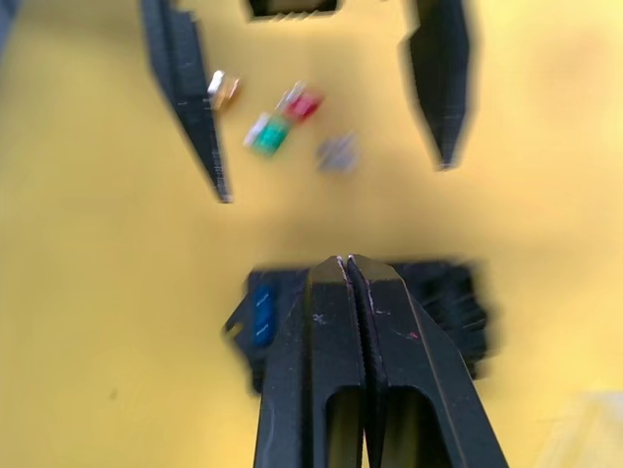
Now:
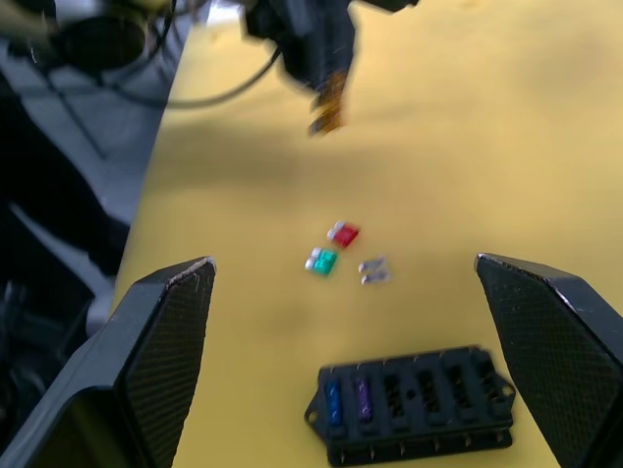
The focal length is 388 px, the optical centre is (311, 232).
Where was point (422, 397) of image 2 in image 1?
hidden
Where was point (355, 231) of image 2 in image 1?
[315, 102]
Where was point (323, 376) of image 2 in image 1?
[253, 280]
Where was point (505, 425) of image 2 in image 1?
[478, 355]
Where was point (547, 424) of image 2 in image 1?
on the gripper
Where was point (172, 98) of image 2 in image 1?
out of view
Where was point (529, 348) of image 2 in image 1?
on the gripper
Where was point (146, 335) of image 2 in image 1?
on the gripper
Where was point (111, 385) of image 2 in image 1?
on the gripper
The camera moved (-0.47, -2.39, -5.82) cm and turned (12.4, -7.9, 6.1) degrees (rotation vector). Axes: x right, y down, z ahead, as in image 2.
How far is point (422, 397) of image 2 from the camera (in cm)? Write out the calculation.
In image 1: hidden, so can't triangulate
Estimated depth ≈ 18.6 cm
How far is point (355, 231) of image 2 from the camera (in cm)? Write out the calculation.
In image 1: (315, 102)
Lens distortion: small
Corrected for the turn = (315, 102) rotated by (-12.4, 7.9, -6.1) degrees = (359, 187)
Parallax in y = 187 - 231 = -44 px
Pixels from centre = 187 - 232 = -45 px
Depth = (focal length × move down - pixels from centre × move ahead) / parallax = (388 × (-2.39) - (-45) × (-5.82)) / (-44) = (-927.32 - 261.9) / (-44) = -1189.22 / (-44) = 27.0 cm
